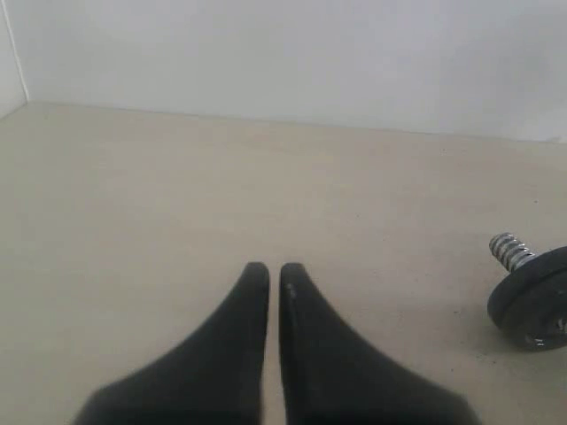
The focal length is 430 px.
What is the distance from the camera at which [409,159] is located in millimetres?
604

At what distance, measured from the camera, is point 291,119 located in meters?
0.691

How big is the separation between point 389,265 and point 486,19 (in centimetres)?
38.7

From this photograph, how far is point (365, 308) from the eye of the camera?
0.362 meters

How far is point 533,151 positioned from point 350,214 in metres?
0.350

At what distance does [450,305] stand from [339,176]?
0.227 metres

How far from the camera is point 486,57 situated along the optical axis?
2.020ft

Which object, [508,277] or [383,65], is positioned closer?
[508,277]

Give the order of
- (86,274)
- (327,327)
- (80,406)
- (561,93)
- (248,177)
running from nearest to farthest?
(327,327) → (80,406) → (86,274) → (248,177) → (561,93)

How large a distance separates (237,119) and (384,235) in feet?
1.128

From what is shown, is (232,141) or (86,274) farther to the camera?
(232,141)

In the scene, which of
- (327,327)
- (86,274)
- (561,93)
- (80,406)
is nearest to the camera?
(327,327)

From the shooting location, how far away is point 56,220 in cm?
44.4

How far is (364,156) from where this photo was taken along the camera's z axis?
60.8 cm

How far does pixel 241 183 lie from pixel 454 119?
1.183 ft

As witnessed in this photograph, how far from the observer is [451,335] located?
344 mm

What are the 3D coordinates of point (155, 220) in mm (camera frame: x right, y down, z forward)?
(-131, 28, 454)

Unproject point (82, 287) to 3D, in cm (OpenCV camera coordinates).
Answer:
(-16.6, 7.9, 36.7)

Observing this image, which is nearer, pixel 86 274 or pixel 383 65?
pixel 86 274

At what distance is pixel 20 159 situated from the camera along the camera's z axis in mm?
548

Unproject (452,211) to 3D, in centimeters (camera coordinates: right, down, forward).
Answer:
(19.3, 2.1, 49.7)

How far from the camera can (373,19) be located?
1.952ft

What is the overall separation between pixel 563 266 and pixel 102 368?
317 millimetres
